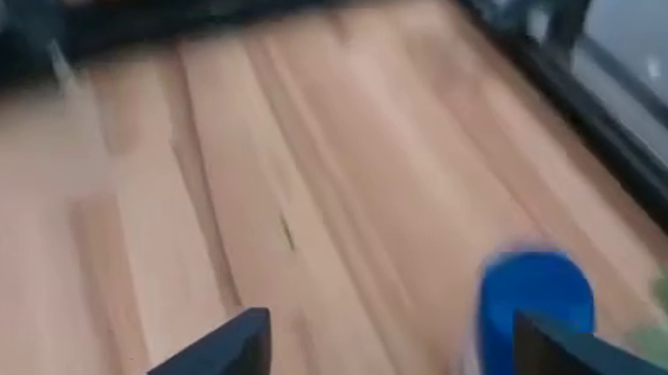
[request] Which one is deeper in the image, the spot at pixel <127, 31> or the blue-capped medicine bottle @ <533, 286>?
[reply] spot at pixel <127, 31>
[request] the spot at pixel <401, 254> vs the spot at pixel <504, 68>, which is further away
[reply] spot at pixel <504, 68>
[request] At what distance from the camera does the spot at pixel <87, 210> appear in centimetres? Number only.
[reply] 34.0
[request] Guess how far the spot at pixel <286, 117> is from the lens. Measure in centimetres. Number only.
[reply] 38.7
